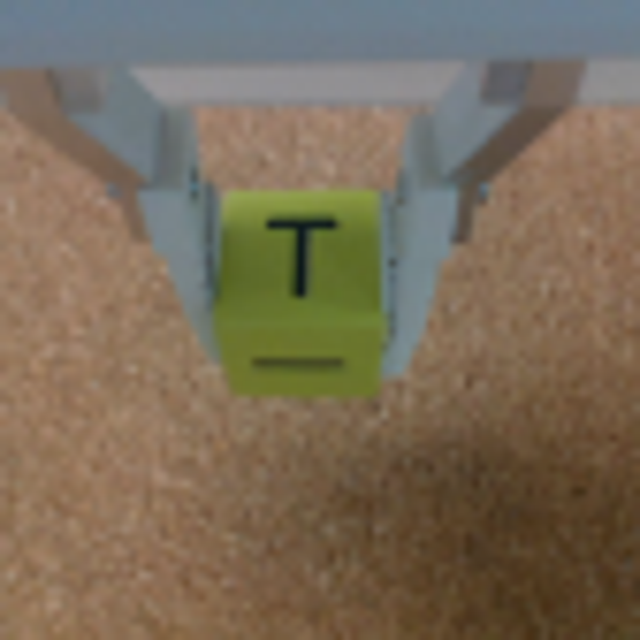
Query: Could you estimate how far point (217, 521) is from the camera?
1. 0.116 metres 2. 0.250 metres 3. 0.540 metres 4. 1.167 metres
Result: 2
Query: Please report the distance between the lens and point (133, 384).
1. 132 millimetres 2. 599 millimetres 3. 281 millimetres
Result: 3
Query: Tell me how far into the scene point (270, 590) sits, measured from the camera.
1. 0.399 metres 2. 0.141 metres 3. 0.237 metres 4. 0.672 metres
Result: 3
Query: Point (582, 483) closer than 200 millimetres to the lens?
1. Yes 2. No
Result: 2
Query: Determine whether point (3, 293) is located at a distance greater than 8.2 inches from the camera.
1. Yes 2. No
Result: 1
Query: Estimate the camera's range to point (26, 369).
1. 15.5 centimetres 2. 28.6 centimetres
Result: 2
